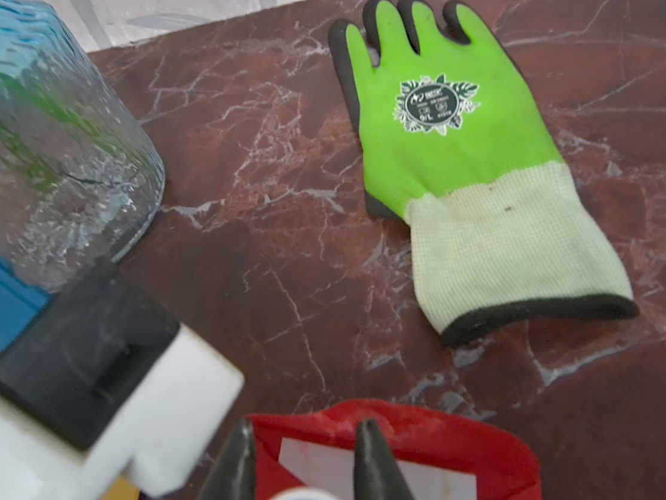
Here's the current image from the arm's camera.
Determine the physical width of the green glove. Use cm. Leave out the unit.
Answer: 8.6
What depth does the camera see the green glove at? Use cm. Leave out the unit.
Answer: 20.7
